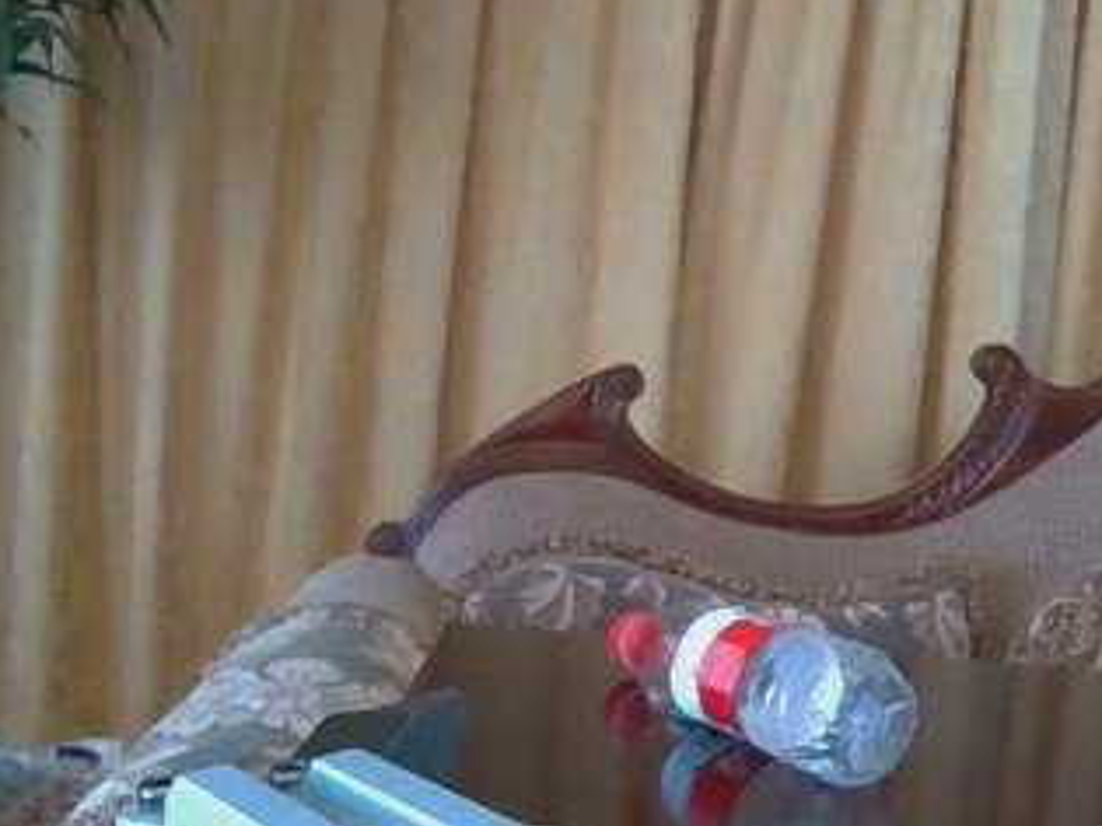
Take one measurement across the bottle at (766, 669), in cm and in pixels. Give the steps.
True size ≈ 6.1 cm
Edge pixels: (736, 737), (786, 625)
Size in pixels = √((786 − 736)² + (737 − 625)²) = 123 px
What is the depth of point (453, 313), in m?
2.512
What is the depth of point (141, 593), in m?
2.448
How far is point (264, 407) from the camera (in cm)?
249.9
